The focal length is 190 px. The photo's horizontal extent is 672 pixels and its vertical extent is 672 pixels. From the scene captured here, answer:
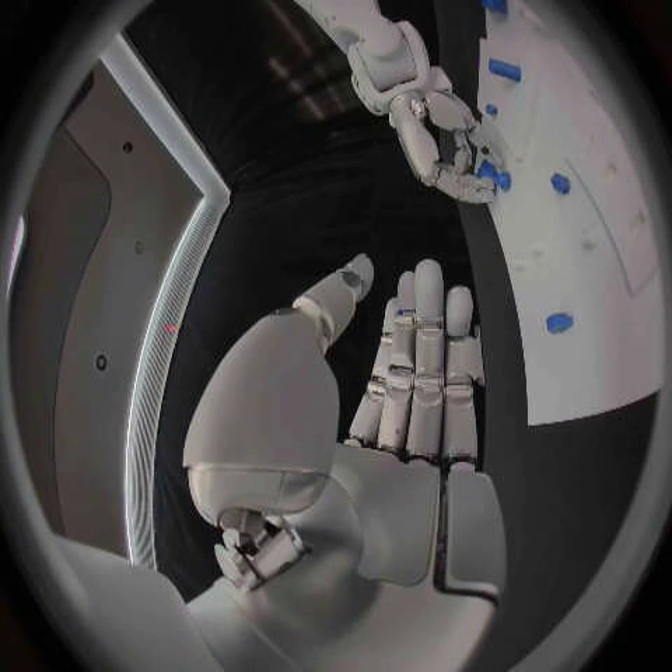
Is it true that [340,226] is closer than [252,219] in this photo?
Yes

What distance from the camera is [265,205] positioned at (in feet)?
3.848

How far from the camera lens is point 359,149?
40.05 inches

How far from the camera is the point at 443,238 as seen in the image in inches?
26.12

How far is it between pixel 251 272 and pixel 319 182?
60.7 cm

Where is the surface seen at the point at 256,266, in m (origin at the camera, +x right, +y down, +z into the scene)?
(-0.476, -0.322, 1.007)

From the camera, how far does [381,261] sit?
74.2 centimetres

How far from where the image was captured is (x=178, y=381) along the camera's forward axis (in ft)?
3.343

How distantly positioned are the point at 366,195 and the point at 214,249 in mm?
1209

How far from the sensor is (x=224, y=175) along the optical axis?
51.64 inches

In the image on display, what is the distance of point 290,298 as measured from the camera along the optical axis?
0.850 m

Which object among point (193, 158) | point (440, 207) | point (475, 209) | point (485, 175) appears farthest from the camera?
point (193, 158)

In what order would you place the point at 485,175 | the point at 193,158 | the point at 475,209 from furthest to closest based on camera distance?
the point at 193,158
the point at 475,209
the point at 485,175

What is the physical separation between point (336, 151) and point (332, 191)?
14.80 inches

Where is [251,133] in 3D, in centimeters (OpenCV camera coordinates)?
(-66.3, -121.8, 102.3)

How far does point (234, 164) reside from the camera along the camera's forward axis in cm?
122.7

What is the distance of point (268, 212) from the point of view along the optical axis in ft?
3.712

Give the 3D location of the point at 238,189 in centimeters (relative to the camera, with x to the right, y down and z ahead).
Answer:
(-94.6, -110.2, 143.5)

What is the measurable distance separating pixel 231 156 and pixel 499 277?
1.865 meters

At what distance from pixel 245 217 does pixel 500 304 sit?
1541 millimetres

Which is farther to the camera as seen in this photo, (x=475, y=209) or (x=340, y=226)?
(x=340, y=226)

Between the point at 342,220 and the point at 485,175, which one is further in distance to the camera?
the point at 342,220

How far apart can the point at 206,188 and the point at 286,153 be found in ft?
2.462
